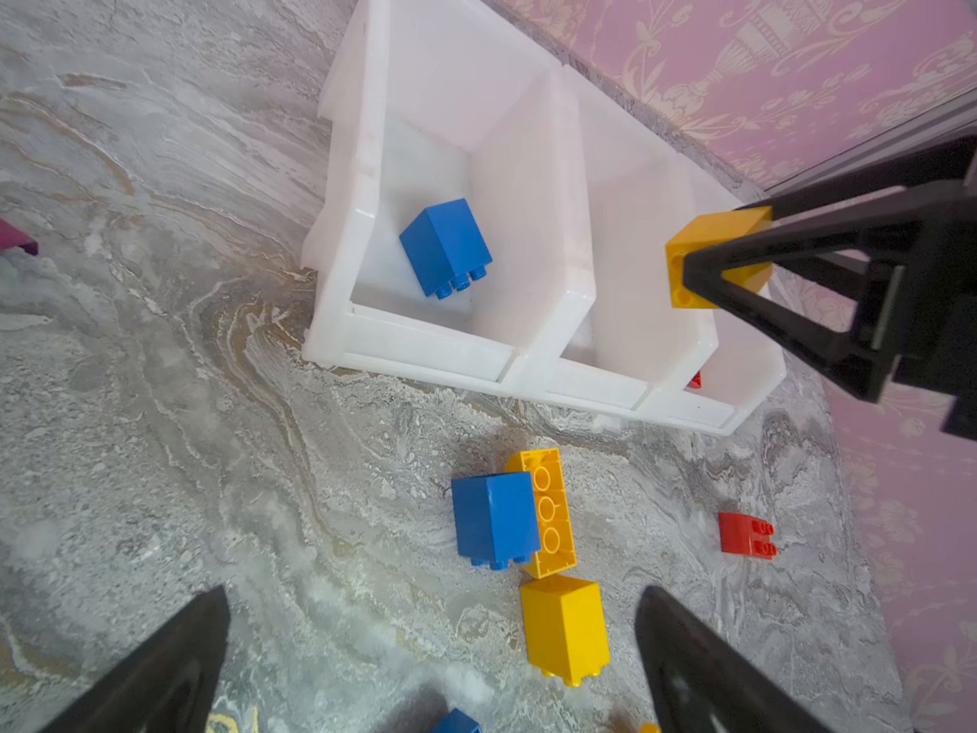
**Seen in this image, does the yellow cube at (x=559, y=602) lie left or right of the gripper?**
Right.

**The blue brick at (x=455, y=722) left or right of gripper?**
Right.

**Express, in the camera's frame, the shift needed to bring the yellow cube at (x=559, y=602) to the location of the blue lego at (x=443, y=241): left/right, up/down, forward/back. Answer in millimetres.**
Left by 61 mm / up by 180 mm / forward by 6 mm.

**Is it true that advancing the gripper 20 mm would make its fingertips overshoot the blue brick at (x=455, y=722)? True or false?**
False.

